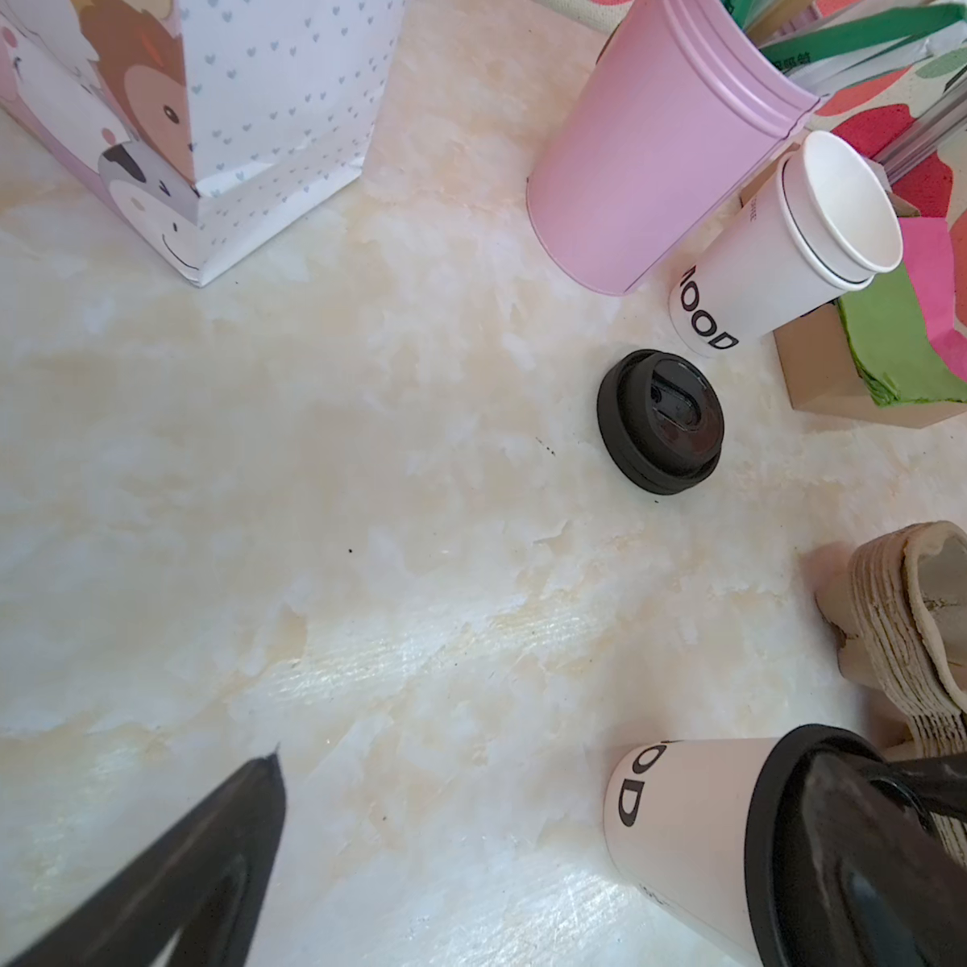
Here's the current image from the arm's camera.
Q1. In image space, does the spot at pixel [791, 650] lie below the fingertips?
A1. Nope.

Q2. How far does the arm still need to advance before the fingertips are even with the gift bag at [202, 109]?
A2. 145 mm.

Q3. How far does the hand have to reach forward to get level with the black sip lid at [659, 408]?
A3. 248 mm.

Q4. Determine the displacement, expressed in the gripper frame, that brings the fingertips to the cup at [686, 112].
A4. 74 mm to the right; 116 mm up; 246 mm forward.

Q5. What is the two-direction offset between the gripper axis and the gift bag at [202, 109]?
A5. 107 mm to the left; 107 mm up.

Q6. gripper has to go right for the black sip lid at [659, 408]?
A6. Yep.

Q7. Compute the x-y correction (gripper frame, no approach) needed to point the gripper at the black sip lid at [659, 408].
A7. 75 mm to the right; 27 mm down.

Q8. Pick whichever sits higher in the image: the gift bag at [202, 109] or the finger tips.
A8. The gift bag at [202, 109].

